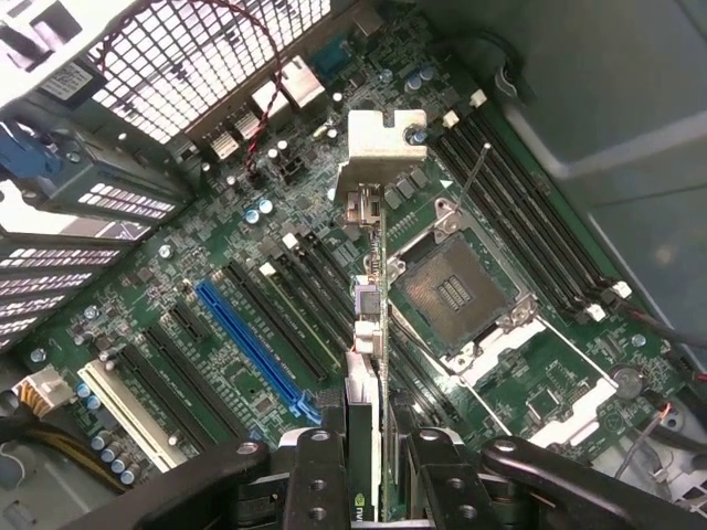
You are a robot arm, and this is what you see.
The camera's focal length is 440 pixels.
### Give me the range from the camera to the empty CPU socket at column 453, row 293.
around 26.8 cm

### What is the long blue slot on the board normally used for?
Plugging in an expansion card

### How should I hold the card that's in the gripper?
Hold it by its edges or metal bracket, and avoid touching the contacts and small components.

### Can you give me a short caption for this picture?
Robot gripper holding a card inside a computer

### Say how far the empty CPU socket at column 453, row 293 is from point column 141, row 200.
around 18.1 cm

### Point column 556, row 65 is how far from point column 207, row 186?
around 20.0 cm

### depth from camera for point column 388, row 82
around 26.4 cm

